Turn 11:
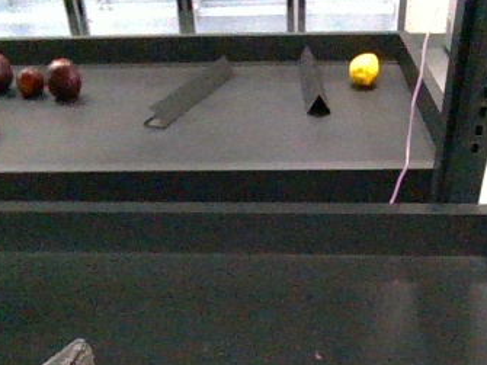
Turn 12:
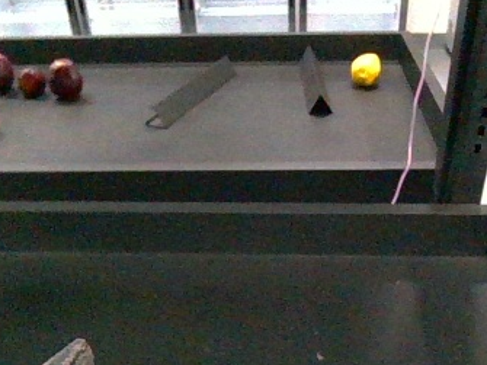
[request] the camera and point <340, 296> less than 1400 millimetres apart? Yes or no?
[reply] yes
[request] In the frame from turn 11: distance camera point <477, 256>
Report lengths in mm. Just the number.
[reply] 783
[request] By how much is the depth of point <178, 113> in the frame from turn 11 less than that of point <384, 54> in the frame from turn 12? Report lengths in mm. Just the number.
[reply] 248
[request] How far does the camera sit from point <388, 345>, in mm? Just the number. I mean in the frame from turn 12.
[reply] 646
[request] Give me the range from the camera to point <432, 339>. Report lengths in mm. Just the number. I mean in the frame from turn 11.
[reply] 649
